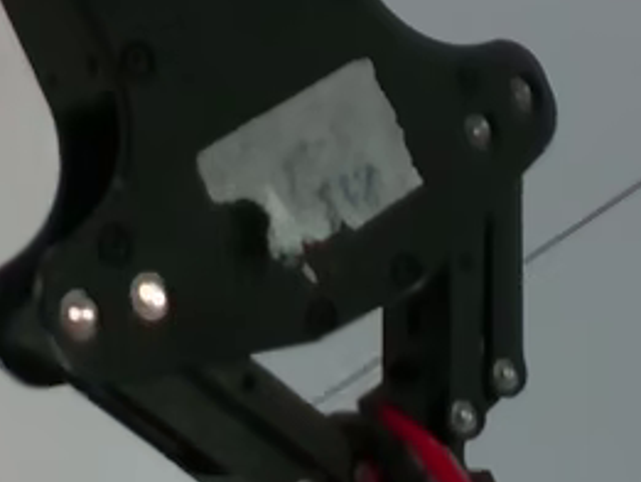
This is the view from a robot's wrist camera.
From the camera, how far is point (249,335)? roughly 8 inches
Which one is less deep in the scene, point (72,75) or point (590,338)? point (72,75)
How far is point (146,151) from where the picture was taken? roughly 8 inches
